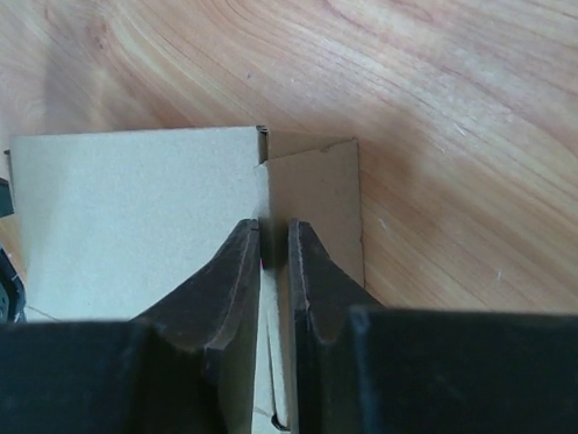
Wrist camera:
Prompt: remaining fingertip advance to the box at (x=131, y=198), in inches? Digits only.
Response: 1.2

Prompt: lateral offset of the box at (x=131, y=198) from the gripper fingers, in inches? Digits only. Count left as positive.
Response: 1.9

